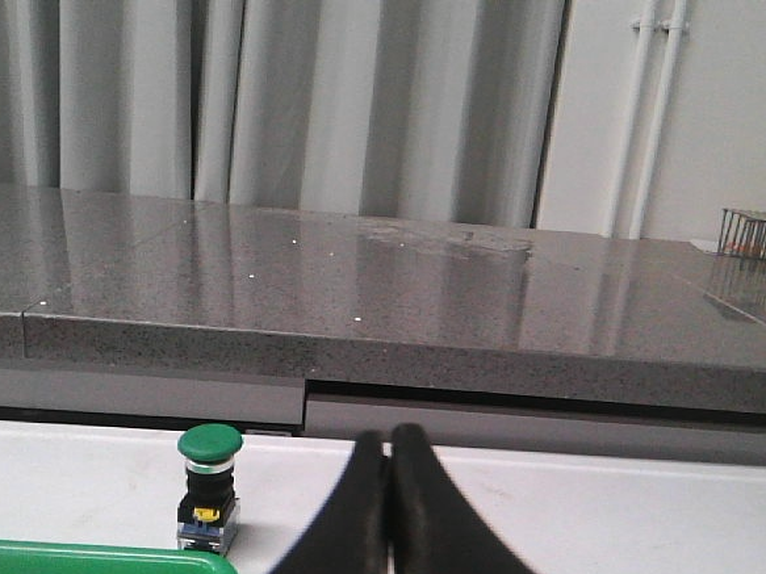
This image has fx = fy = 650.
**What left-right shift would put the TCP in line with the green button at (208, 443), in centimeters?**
Approximately 11.2 cm to the left.

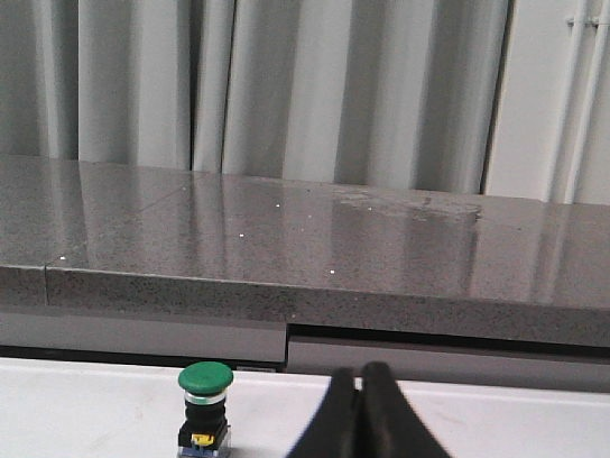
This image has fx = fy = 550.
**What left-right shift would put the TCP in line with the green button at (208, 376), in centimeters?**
Approximately 11.1 cm to the left.

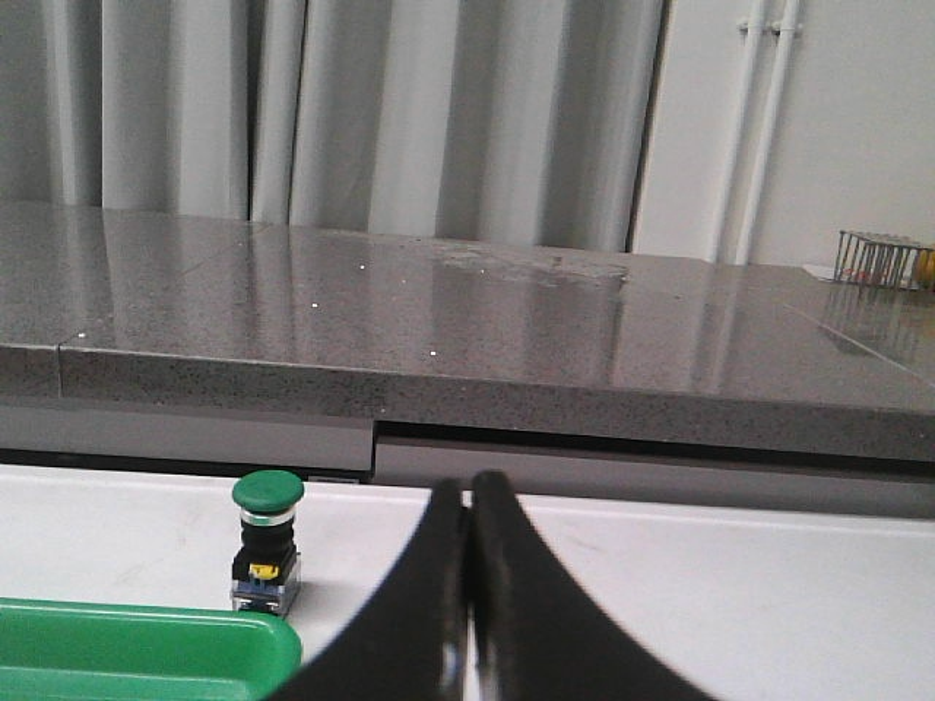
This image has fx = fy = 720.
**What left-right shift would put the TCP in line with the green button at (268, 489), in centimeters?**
Approximately 11.2 cm to the left.

